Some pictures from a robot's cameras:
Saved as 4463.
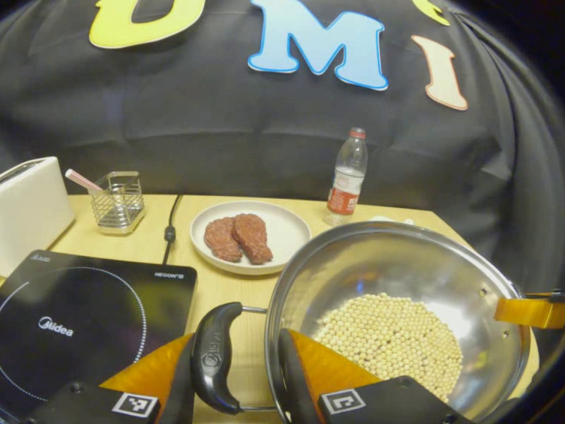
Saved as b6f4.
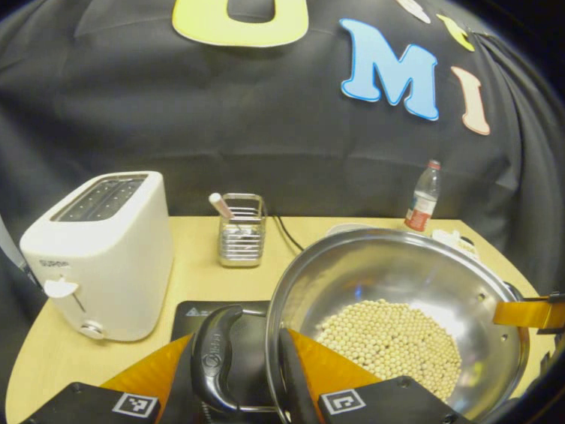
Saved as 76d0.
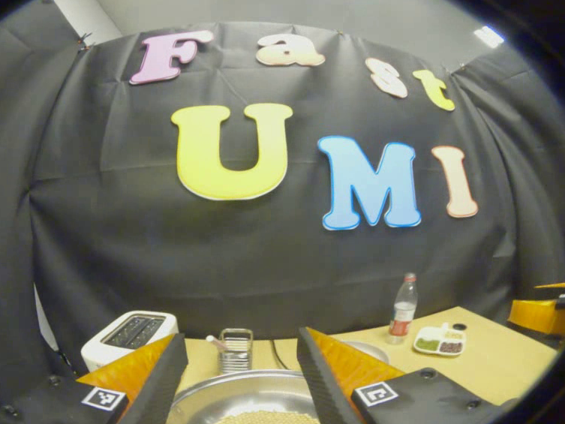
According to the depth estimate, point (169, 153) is 0.612 metres from the camera.
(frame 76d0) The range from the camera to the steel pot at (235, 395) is 0.257 metres.
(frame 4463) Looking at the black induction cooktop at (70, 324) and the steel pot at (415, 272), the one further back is the steel pot.
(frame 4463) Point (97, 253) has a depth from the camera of 0.326 metres.
